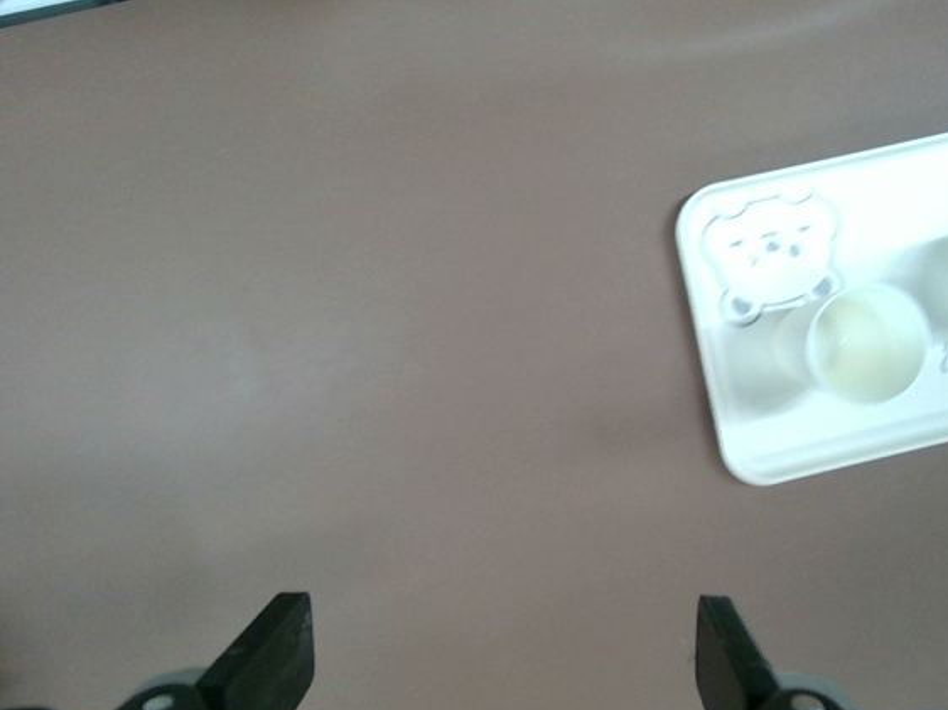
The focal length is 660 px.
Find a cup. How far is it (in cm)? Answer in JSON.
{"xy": [856, 343], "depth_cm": 48.3}
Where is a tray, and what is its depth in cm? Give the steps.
Position in the image: (889, 215)
Edges: (869, 150), (935, 444)
Apparent size = sqrt((935 - 869)^2 + (444 - 150)^2) = 301 px
True size ≈ 22.6 cm
Depth = focal length * true size / apparent size = 660 * 22.6 / 301 = 49.6 cm
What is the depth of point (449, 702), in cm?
49.6
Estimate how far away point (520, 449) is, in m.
0.48
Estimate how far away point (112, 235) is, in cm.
46.3
